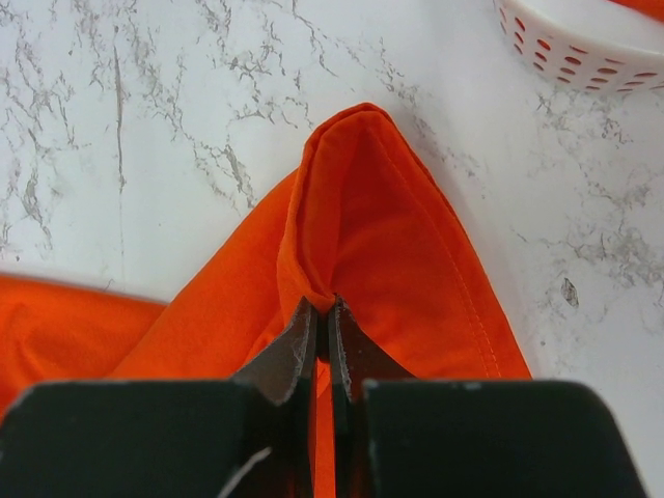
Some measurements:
If you measured straight from the surface at 335,56 to the surface at 442,371 with a ruler, what would you get?
A) 331 mm
B) 83 mm
C) 662 mm
D) 165 mm
D
Could you check which is nearer to the camera, the surface at 381,237 or the surface at 206,233?
A) the surface at 381,237
B) the surface at 206,233
A
For the log: distance between the surface at 381,237 and the surface at 206,233?
A) 147 mm
B) 99 mm
B
How far back from the lens is the surface at 451,171?
A) 95 mm
B) 192 mm
C) 390 mm
B
Looking at this photo, what's the depth of the surface at 335,56?
A) 404 mm
B) 784 mm
C) 209 mm
C
